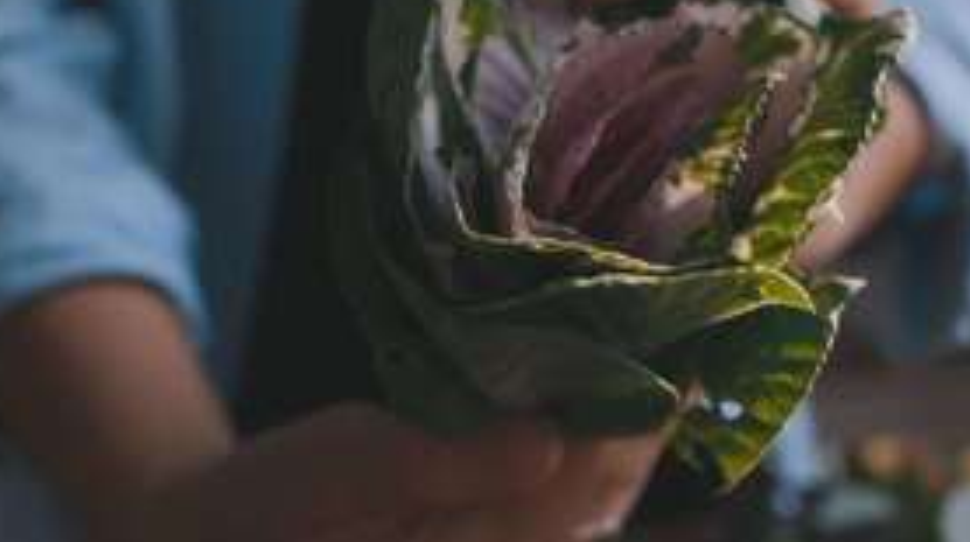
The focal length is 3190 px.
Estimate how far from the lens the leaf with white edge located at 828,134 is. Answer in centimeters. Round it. The depth is 72 centimetres.
